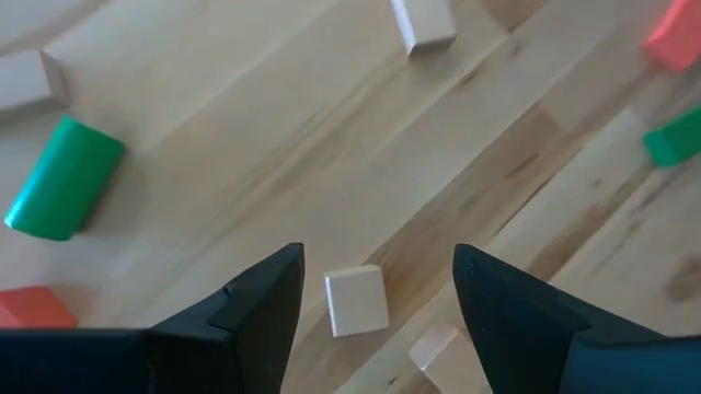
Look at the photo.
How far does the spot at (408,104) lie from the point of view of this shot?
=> 22.8 cm.
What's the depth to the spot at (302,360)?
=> 20.8 cm.
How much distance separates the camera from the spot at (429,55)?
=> 23.2 cm.
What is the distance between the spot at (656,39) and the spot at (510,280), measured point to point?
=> 26.2 cm.
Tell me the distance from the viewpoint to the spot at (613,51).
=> 24.3 cm.
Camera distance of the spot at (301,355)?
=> 20.8 cm.
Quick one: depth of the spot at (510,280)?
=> 8.0 cm.
